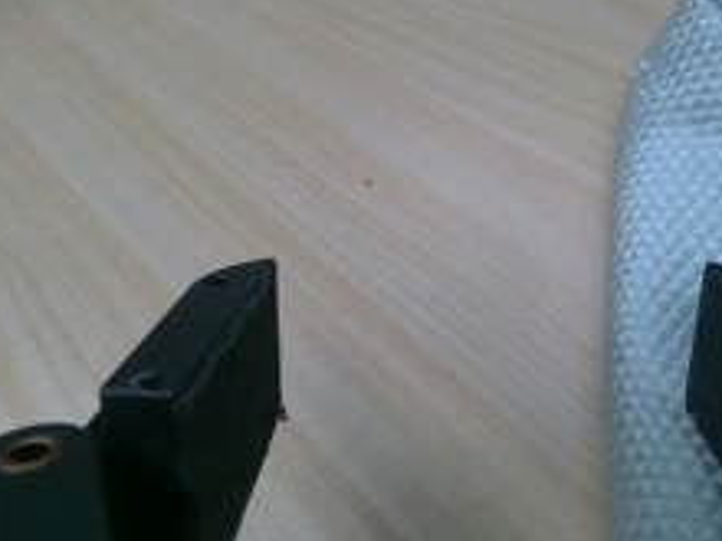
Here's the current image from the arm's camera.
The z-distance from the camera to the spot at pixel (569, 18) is 0.19 m.
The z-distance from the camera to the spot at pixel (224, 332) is 0.08 m.
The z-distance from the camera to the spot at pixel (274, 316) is 0.09 m.
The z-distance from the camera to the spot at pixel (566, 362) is 0.13 m.
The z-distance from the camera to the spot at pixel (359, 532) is 0.12 m.
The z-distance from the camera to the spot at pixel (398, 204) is 0.16 m.
